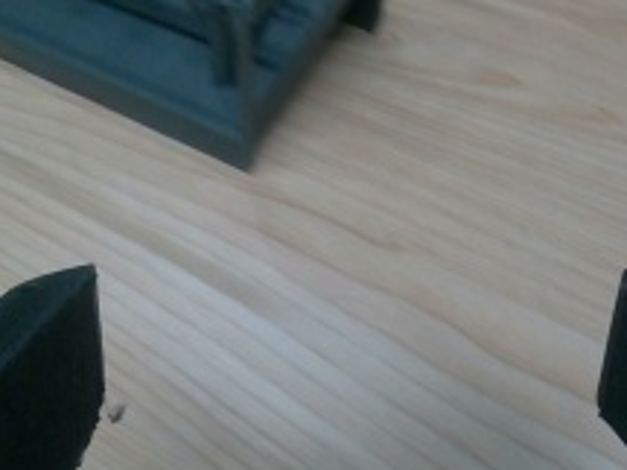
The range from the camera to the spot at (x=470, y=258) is 19.0 centimeters.
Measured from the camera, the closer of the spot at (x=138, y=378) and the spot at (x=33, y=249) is the spot at (x=138, y=378).
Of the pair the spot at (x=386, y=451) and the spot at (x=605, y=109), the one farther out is the spot at (x=605, y=109).
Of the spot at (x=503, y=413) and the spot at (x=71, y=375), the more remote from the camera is the spot at (x=503, y=413).
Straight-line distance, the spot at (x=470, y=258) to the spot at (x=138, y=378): 10.1 centimeters.
